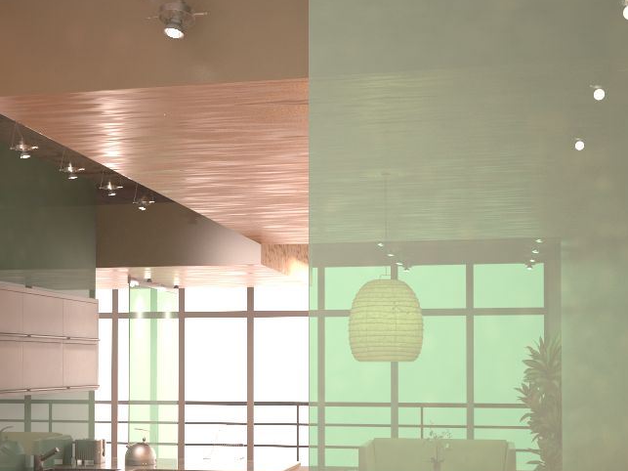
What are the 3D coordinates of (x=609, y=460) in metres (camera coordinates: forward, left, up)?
(1.85, -0.66, -0.50)

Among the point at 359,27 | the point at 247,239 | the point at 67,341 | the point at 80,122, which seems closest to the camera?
the point at 359,27

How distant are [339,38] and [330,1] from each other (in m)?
0.09

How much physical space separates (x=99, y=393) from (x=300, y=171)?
868 cm

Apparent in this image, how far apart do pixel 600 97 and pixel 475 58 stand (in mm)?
296

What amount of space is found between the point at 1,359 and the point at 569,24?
4698mm

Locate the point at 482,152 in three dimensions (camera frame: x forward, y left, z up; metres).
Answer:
(2.01, -0.39, 0.19)

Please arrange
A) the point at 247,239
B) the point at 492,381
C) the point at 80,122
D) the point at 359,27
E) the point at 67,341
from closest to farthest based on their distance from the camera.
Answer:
the point at 492,381 → the point at 359,27 → the point at 80,122 → the point at 67,341 → the point at 247,239

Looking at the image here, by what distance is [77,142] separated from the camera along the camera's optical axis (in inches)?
164

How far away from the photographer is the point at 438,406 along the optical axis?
1945 mm

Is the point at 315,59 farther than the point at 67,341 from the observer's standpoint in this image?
No

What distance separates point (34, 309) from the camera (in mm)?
6126

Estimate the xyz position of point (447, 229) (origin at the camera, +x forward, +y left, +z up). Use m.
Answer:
(2.00, -0.31, 0.01)

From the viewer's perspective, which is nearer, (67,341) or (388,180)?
(388,180)

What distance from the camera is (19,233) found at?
6713 mm

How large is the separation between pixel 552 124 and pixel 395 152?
361 millimetres

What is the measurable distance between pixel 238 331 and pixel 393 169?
10.3 meters

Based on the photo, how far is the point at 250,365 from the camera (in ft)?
39.4

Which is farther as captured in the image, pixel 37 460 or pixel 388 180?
pixel 37 460

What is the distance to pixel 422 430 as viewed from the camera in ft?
6.38

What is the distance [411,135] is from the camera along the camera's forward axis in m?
2.05

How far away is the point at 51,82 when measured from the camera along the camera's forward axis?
3.46 metres

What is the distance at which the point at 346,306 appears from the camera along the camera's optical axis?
202 cm
